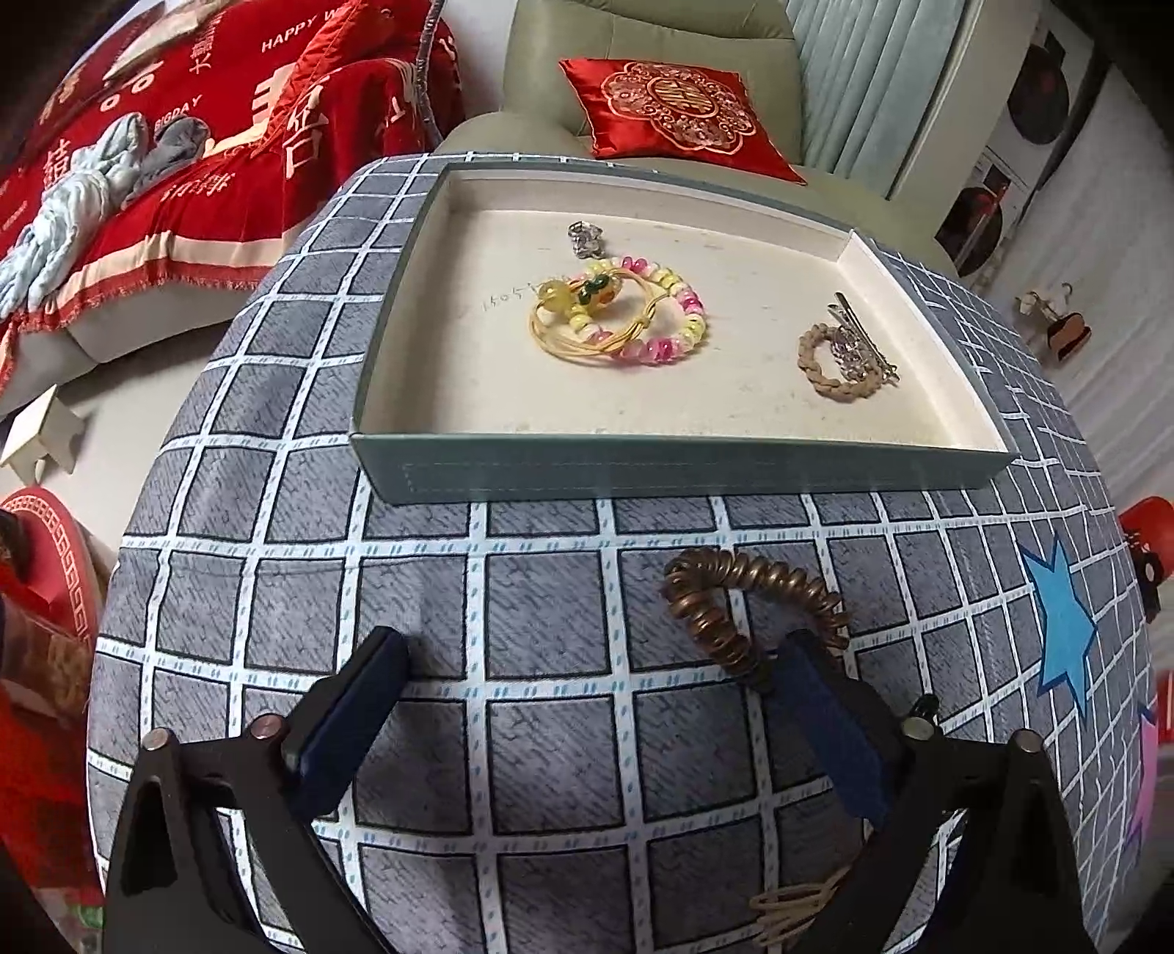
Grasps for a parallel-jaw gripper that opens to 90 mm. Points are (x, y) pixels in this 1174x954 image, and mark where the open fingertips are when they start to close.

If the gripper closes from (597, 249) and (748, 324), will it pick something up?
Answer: No

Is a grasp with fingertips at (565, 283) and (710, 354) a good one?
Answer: Yes

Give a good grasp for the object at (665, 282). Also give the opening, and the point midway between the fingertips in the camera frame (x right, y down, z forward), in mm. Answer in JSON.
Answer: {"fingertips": [[549, 274], [721, 362]], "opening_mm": 89, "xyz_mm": [17, -82, 184]}

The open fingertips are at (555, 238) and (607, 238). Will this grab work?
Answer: Yes

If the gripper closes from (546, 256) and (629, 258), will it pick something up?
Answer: No

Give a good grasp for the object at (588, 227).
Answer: [[550, 240], [619, 246]]

